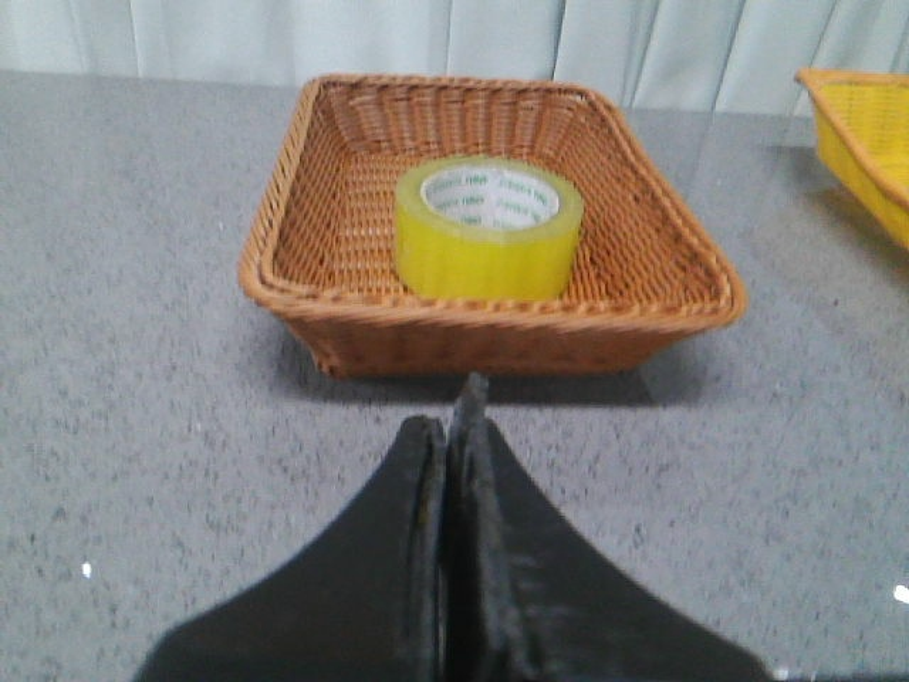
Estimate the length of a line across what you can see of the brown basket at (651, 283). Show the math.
Physical size ≈ 24.1 cm
Edge pixels: (253, 225), (699, 225)
Apparent size = 699 − 253 = 446 px
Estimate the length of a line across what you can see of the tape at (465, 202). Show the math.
Physical size ≈ 10.1 cm
Edge pixels: (397, 225), (579, 230)
Apparent size = √((579 − 397)² + (230 − 225)²) = 182 px
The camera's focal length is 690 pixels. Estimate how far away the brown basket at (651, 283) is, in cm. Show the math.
Depth = focal length × physical size ÷ apparent size = 690 × 24.1 ÷ 446 = 37.3 cm
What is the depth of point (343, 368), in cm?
34.8
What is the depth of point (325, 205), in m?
0.459
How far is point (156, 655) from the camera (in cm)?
5.4
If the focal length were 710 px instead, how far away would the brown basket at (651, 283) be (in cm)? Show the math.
Depth = focal length × physical size ÷ apparent size = 710 × 24.1 ÷ 446 = 38.4 cm
